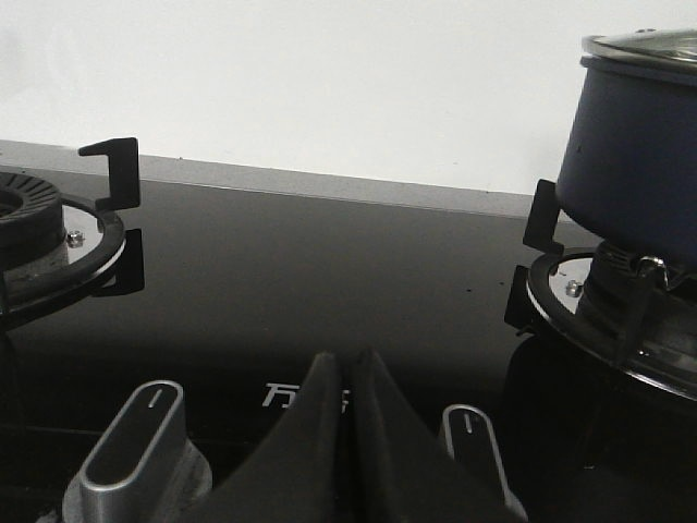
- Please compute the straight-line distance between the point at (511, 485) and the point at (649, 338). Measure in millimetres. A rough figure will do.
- ~124 mm
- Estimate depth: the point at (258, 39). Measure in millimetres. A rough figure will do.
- ~517 mm
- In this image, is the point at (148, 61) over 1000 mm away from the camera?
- No
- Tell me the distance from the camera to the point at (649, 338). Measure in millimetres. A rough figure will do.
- ~277 mm
